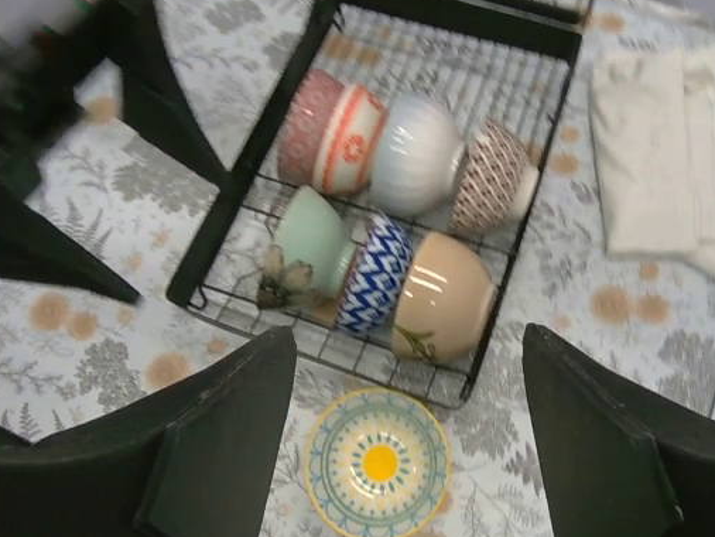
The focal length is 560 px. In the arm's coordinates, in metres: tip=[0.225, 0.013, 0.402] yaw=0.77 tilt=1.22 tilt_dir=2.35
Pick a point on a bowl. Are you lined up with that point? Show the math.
Bowl: at (420, 149)
Spot straight below the gripper: (424, 427)
Error right in the image ~ -0.002 m
Error up in the image ~ 0.226 m
Image right, in the arm's axes = (cos(yaw), sin(yaw)) = (cos(0.77), sin(0.77)) = (0.718, 0.696)
Image up, in the arm's axes = (-sin(yaw), cos(yaw)) = (-0.696, 0.718)
Move = error right * image right + error up * image up = -0.002 * (0.718, 0.696) + 0.226 * (-0.696, 0.718) = (-0.159, 0.161) m
Target = tip + move = (0.225, 0.013) + (-0.159, 0.161) = (0.066, 0.174) m
Length of the move = sqrt((-0.159)**2 + 0.161**2) = 0.226 m
Lined up (within 0.02 m)? 0.226 >= 0.02, so no
